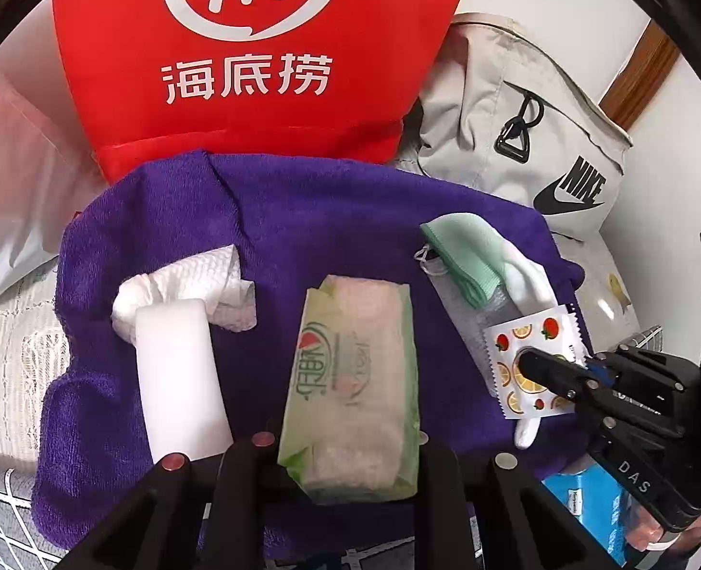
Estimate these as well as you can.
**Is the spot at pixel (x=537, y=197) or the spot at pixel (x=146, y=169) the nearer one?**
spot at pixel (x=146, y=169)

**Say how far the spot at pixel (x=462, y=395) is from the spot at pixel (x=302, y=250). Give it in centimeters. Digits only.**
13.2

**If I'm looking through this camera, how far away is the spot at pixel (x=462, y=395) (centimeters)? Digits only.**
16.0

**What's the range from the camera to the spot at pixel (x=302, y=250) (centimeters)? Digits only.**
18.0

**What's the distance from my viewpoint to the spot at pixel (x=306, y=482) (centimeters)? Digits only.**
5.9

